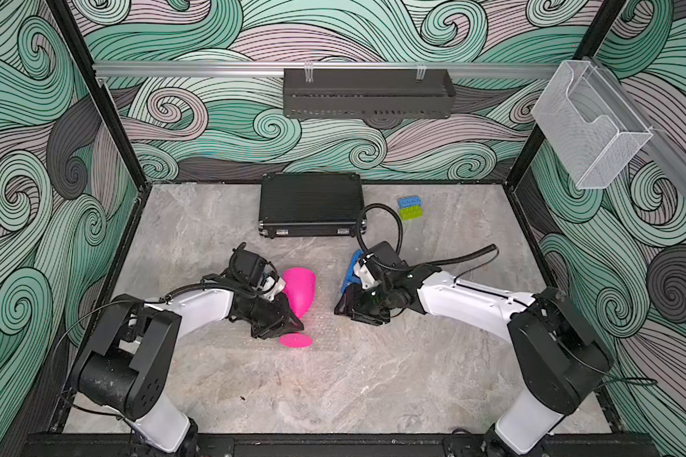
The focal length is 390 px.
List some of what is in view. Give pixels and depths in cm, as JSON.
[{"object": "black hard case", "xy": [319, 197], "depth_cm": 120.3}]
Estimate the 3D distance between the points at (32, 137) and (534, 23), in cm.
112.7
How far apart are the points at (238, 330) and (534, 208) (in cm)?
92.6
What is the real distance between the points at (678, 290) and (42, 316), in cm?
125.6
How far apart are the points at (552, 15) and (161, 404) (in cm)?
110.6
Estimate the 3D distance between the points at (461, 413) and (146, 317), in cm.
66.6
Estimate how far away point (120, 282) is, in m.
1.01
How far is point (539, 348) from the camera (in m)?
0.46
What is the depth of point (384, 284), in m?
0.77
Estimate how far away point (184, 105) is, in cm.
108.0
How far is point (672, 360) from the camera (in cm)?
73.4
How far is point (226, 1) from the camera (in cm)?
87.3
